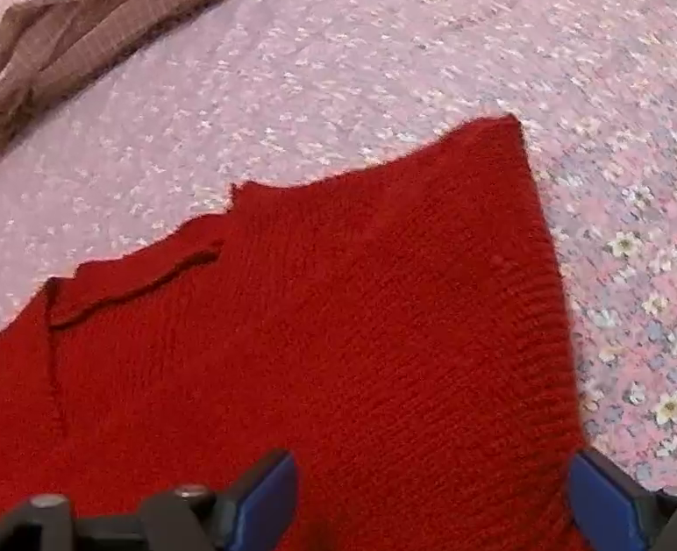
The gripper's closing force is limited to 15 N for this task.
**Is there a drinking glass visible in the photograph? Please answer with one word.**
No

**the depth at the sweater seen at (331, 335) in centimetres?**
22.3 centimeters.

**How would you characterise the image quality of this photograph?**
Somewhat soft and grainy

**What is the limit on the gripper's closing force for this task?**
15 N

**Which is closer: point (533, 271), point (18, 240)?**
Point (533, 271).

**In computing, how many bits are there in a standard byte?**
Eight bits

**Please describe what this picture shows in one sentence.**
A red knitted garment lies on a floral-patterned fabric surface, with the blue-padded fingers of a gripper at the lower edge and a brownish cloth in the upper left corner.

**depth of point (138, 313)
In centimetres, please.**
31.4 centimeters.

